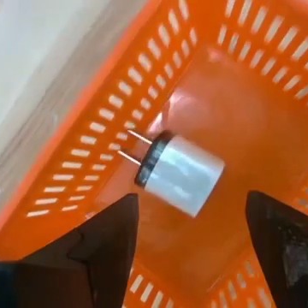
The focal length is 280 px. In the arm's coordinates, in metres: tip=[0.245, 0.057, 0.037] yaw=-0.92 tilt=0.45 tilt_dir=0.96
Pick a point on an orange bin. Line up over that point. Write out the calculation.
Orange bin: at (284, 128)
Going straight down, the gripper lands at: (198, 201)
Error right in the image ≈ 0.046 m
Error up in the image ≈ 0.037 m
Image right, in the arm's axes = (cos(yaw), sin(yaw)) = (cos(-0.92), sin(-0.92)) = (0.606, -0.796)
Image up, in the arm's axes = (-sin(yaw), cos(yaw)) = (0.796, 0.606)
Move = error right × image right + error up × image up = 0.046 × (0.606, -0.796) + 0.037 × (0.796, 0.606) = (0.057, -0.014) m
New position = tip + move = (0.245, 0.057) + (0.057, -0.014) = (0.302, 0.043) m
Length of the move = √(0.057² + (-0.014)²) = 0.059 m
Lined up to begin with (within 0.02 m)? 0.059 ≥ 0.02, so no
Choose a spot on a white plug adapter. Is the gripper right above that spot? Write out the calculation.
White plug adapter: at (181, 171)
Going straight down, the gripper lands at: (198, 201)
Error right in the image ≈ -0.007 m
Error up in the image ≈ 0.014 m
Image right, in the arm's axes = (cos(yaw), sin(yaw)) = (cos(-0.92), sin(-0.92)) = (0.606, -0.796)
Image up, in the arm's axes = (-sin(yaw), cos(yaw)) = (0.796, 0.606)
Move = error right × image right + error up × image up = -0.007 × (0.606, -0.796) + 0.014 × (0.796, 0.606) = (0.007, 0.014) m
New position = tip + move = (0.245, 0.057) + (0.007, 0.014) = (0.252, 0.071) m
Length of the move = √(0.007² + 0.014²) = 0.016 m
Lined up (within 0.02 m)? 0.016 < 0.02, so yes
